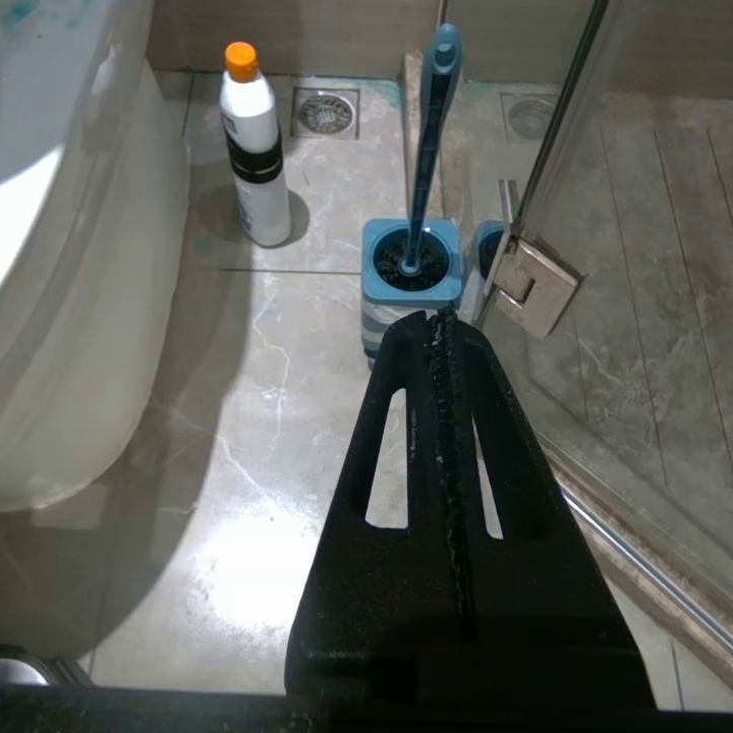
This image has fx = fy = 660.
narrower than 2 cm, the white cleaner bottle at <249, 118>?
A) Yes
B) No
B
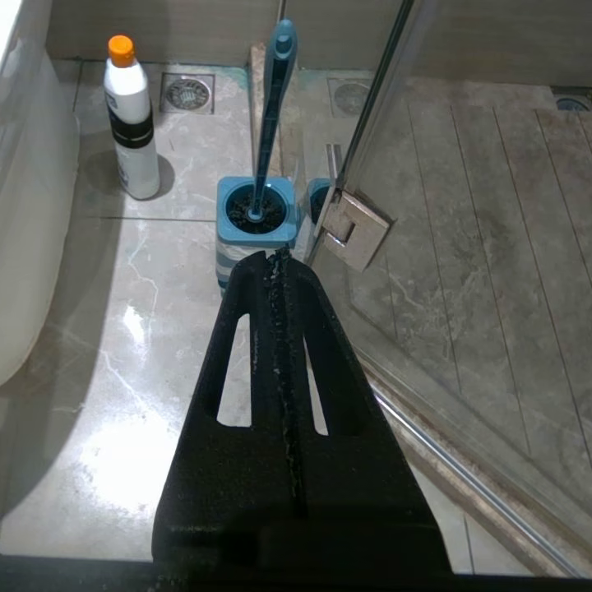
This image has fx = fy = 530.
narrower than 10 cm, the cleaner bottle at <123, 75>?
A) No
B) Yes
B
